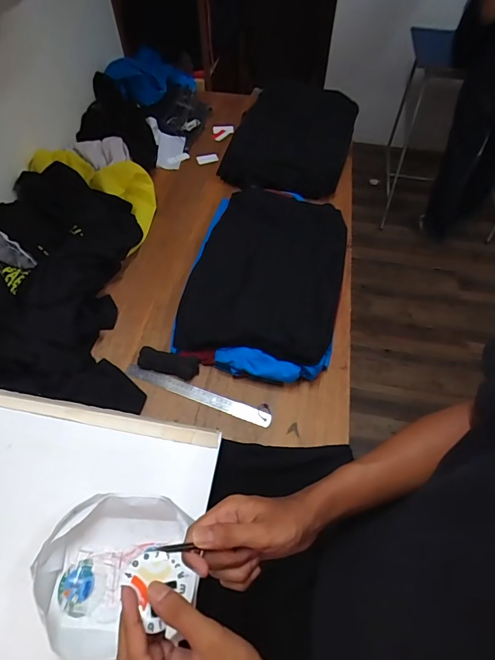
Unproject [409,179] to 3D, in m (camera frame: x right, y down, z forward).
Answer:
(1.064, -0.986, 2.532)

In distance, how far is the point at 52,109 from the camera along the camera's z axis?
3.804ft

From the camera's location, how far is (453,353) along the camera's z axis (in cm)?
183.3

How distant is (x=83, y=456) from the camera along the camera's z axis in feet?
1.858

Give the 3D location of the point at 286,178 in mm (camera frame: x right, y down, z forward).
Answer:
(126, -488, 1251)

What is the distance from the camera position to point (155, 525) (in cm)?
51.1

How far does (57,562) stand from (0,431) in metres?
0.211

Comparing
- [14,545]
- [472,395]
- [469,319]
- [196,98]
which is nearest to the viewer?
[14,545]

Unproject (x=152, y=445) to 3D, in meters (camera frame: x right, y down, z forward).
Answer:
(-0.142, 0.173, 0.581)

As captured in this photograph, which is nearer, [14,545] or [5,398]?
[14,545]

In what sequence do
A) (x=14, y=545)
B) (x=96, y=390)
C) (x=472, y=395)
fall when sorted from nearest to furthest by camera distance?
1. (x=14, y=545)
2. (x=96, y=390)
3. (x=472, y=395)

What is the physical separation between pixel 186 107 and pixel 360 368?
1.262m

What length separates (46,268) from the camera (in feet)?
2.787

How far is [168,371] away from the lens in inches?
32.78

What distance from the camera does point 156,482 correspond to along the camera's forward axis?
554 millimetres

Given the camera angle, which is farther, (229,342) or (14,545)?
(229,342)

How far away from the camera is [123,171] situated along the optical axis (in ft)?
3.420

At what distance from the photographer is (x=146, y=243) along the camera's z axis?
1044mm

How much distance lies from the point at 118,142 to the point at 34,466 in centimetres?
98.0

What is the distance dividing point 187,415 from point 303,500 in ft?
1.386

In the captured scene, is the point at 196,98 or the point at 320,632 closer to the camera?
the point at 320,632

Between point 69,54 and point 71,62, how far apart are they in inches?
0.78

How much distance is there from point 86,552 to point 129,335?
0.486m
